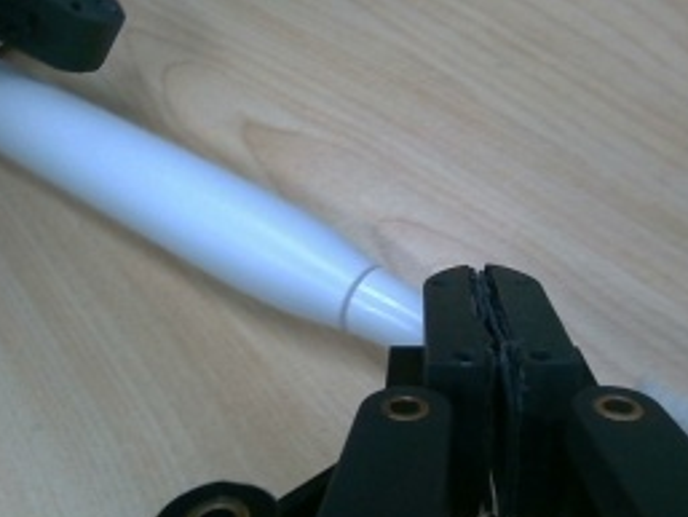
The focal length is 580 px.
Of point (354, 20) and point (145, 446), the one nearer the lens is point (145, 446).
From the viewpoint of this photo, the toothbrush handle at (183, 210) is 15 cm away.
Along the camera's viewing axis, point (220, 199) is 14 cm out.
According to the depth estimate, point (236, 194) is 14 cm from the camera.
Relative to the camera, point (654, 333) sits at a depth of 12 cm.
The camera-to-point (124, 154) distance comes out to 16 cm.
